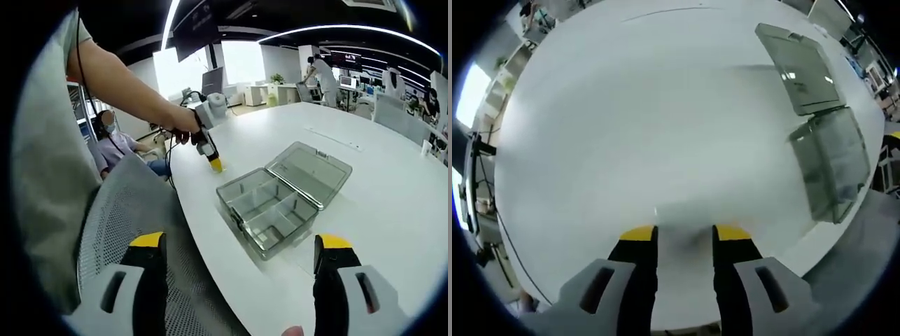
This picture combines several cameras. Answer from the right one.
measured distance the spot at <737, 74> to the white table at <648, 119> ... 13.1 centimetres.
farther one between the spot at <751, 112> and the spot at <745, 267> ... The spot at <751, 112>.
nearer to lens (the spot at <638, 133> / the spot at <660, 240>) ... The spot at <660, 240>.
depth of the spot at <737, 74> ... 16.3 centimetres.
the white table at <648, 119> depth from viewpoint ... 15.1 centimetres.
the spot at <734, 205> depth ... 13.1 centimetres.
